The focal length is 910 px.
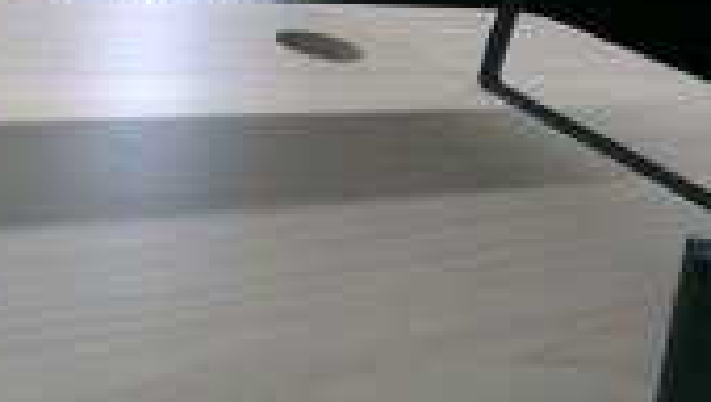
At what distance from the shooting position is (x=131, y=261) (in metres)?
0.29

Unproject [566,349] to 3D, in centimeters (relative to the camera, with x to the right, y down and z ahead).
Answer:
(6.6, 4.8, 31.5)

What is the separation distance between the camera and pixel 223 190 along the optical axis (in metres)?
0.36

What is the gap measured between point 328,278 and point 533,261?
0.308ft

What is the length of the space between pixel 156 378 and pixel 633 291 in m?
0.20

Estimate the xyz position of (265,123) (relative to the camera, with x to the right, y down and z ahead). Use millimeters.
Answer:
(-45, -37, 442)

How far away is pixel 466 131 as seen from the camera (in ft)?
1.64

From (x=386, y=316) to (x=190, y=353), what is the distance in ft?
0.25

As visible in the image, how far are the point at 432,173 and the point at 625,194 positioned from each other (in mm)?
101

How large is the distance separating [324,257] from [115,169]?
0.306 ft

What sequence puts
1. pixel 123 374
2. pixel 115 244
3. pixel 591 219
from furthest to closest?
pixel 591 219 → pixel 115 244 → pixel 123 374

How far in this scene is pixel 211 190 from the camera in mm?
359

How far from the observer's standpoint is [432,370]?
283 millimetres

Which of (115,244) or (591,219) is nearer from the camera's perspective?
(115,244)

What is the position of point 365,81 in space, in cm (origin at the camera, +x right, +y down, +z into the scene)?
(0.4, -6.9, 54.4)

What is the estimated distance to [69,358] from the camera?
0.780 ft

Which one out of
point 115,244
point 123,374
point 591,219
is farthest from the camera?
point 591,219

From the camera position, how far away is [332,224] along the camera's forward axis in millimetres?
358

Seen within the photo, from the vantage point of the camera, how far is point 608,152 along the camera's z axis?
1.696 feet

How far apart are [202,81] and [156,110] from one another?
60 mm

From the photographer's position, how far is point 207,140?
0.41 meters

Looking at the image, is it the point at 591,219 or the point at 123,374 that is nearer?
the point at 123,374
